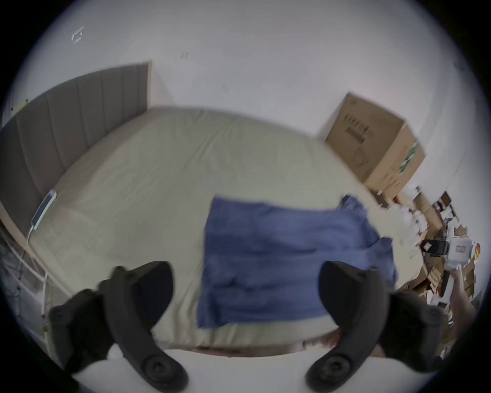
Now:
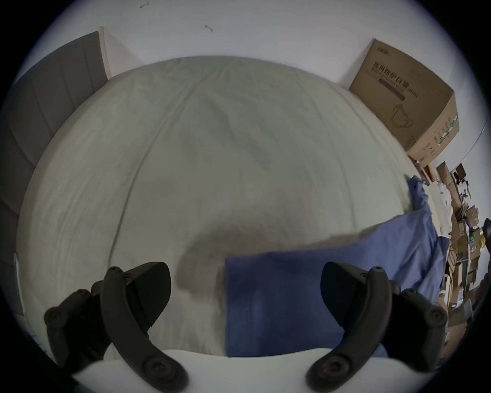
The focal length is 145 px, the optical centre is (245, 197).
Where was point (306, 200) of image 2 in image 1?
[246, 189]
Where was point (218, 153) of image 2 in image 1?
[216, 171]
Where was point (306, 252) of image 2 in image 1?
[240, 202]
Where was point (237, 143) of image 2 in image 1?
[224, 169]
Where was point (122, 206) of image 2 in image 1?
[178, 179]
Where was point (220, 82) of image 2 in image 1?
[224, 139]
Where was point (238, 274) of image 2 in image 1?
[215, 201]
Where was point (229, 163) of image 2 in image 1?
[220, 174]
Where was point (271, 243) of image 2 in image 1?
[228, 196]
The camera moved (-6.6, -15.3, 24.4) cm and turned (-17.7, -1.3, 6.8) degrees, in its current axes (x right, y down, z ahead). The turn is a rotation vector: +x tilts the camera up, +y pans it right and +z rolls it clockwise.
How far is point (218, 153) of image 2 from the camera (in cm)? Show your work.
In image 1: (216, 171)
Lens distortion: small
Corrected for the turn = (216, 171) rotated by (17.7, 1.3, -6.8) degrees = (210, 125)
Shift in y = 125 − 153 = -28 px
Pixels from centre = 125 − 197 = -72 px
Depth = (focal length × move down − pixels from centre × move ahead) / shift = (145 × (-15.3) − (-72) × 24.4) / (-28) = (-2218.5 − (-1756.8)) / (-28) = -461.7 / (-28) = 16.5 cm
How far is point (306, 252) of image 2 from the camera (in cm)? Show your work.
In image 1: (240, 202)
Lens distortion: too large to triangulate
Estimated depth ≈ 12.2 cm
